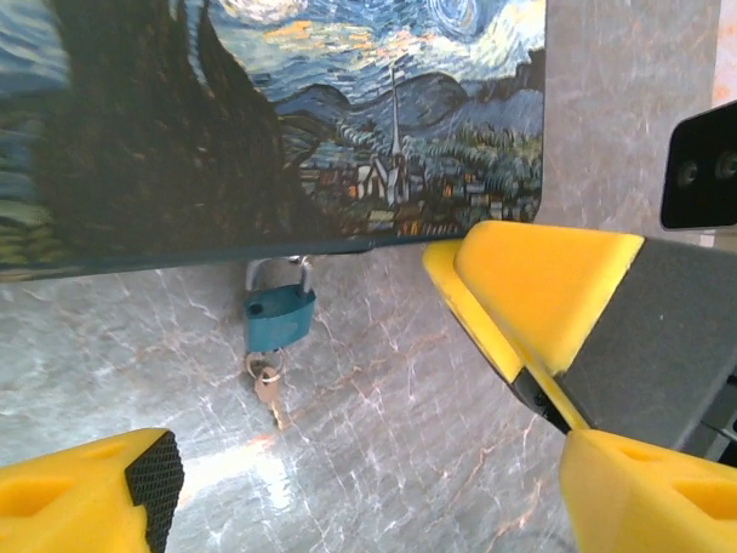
The z-distance from the camera to the little silver key at (267, 383) is 19 cm.
The distance from the camera to the small teal metal padlock at (278, 318) is 17 cm.
The camera sees point (729, 290) at a depth of 10 cm.
In this image, the depth of point (335, 439) is roughly 22 cm.
The depth of point (106, 174) is 9 cm.
The depth of point (658, 187) is 44 cm.
The depth of point (356, 50) is 12 cm.
